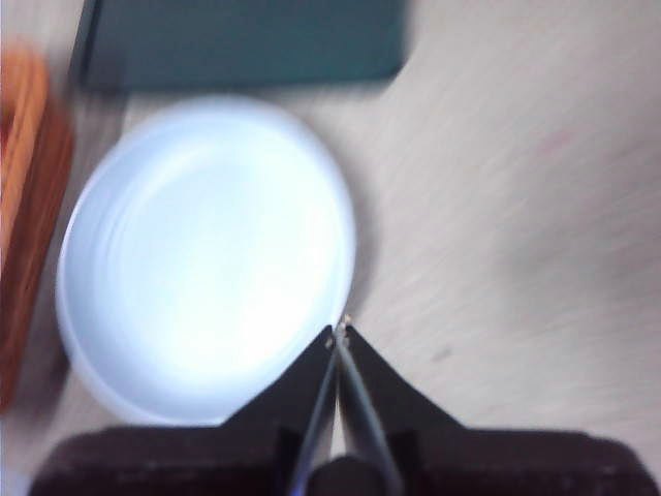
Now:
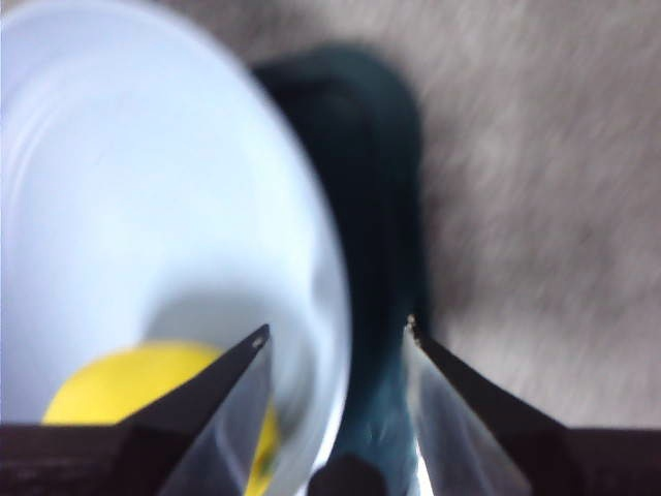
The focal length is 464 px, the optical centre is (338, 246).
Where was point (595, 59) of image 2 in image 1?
out of view
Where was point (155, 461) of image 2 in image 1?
on the gripper
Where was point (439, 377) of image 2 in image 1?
on the gripper
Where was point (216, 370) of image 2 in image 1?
on the gripper
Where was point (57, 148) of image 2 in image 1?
out of view
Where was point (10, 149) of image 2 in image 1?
out of view
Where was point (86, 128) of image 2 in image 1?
out of view
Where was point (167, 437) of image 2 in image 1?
on the gripper
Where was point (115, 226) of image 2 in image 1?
out of view
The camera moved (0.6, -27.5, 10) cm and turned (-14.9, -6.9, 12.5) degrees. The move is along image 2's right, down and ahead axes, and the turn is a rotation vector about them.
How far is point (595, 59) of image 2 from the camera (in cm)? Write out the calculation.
Match in image 1: out of view, so can't triangulate
Estimated depth ≈ 11.7 cm
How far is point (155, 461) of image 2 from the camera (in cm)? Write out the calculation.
Match in image 1: it moves with the camera, so can't triangulate
Estimated depth ≈ 6.4 cm
